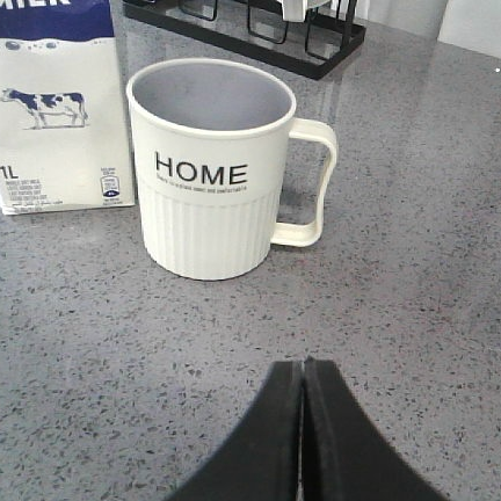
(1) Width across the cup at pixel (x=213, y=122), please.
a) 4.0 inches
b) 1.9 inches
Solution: a)
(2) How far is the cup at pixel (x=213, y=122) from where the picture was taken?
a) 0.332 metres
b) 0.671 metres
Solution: a)
